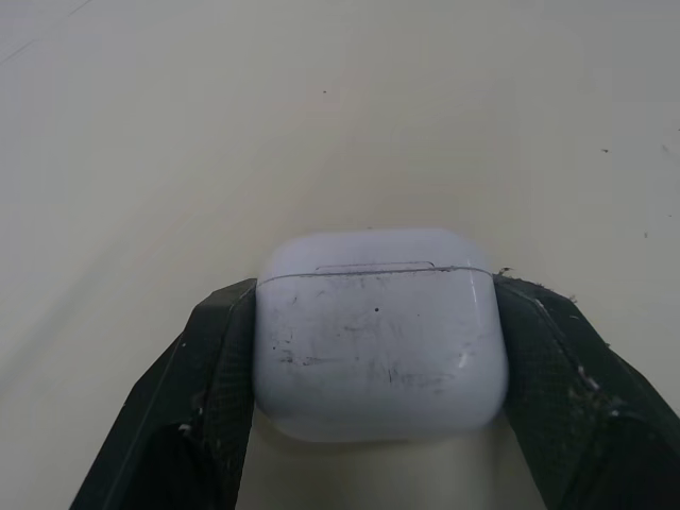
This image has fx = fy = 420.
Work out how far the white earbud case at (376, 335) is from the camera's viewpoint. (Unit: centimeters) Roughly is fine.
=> I'd say 8cm.
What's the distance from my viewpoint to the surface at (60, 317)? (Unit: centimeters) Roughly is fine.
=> Its depth is about 12cm.
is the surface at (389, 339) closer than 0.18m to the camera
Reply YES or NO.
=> YES.
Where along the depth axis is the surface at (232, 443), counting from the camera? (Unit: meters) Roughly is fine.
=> About 0.07m from the camera.
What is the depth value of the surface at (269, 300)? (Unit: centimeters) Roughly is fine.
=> 8cm.
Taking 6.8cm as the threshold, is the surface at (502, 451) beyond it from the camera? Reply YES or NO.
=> YES.
